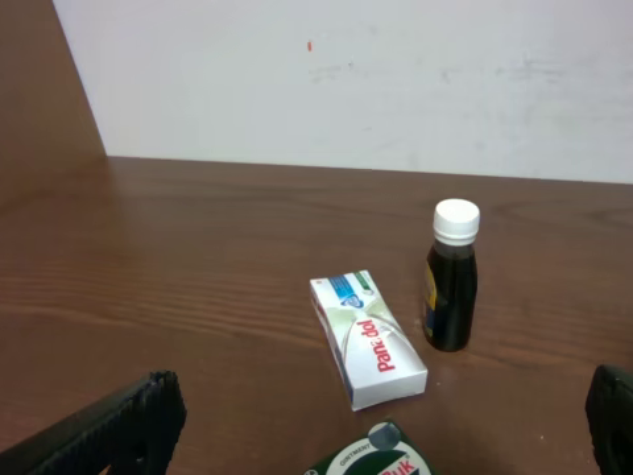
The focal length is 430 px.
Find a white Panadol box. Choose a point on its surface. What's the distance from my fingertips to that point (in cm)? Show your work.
Where the fingertips would meet: pixel (371, 390), depth ≈ 9.5 cm
White Panadol box: pixel (379, 363), depth ≈ 27.6 cm
Forward = object depth - fingertip depth = 27.6 - 9.5 = 18.1 cm
Right of the fingertips ≈ 0.3 cm
Down from the fingertips ≈ 4.7 cm
Distance = √(forward² + right² + down²) = √(18.1² + 0.3² + 4.7²) = 18.7 cm
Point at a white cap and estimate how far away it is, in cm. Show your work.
Position in the image: (458, 213)
Edge pixels: (456, 199), (456, 244)
Size in the image = 244 - 199 = 45 px
Real size ≈ 3.0 cm
Depth = focal length · real size / size in the image = 430 · 3.0 / 45 = 28.7 cm
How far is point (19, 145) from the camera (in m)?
0.526
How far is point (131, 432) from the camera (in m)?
0.077
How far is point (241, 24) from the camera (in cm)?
51.7
